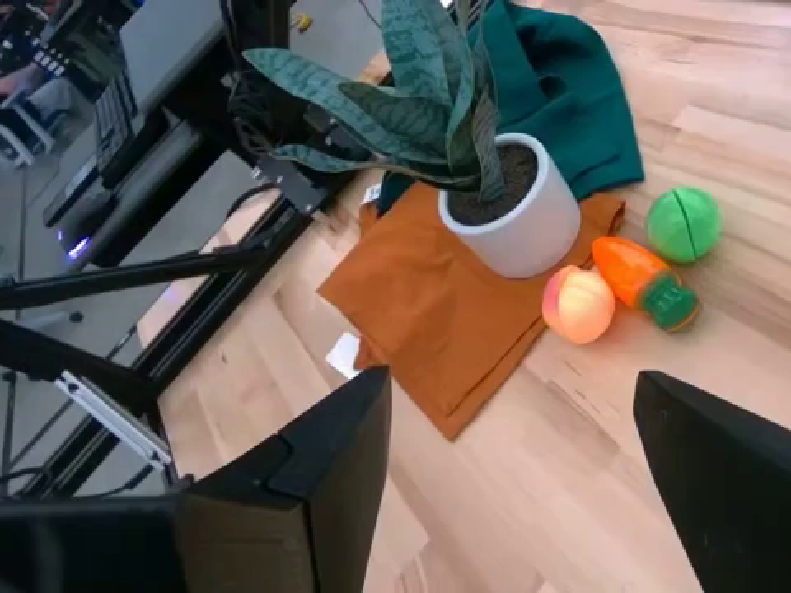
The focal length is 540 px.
estimated width of the peach-coloured fruit (inches): 2.0
distance from the orange carrot at column 640, row 270 to the white plant pot at column 510, row 208 (inches): 4.2
viewer distance to the green ball (inches): 13.7
real distance the peach-coloured fruit at column 575, row 305 to the green ball at column 684, row 223 (inches): 3.5
the peach-coloured fruit depth value (inches): 14.2
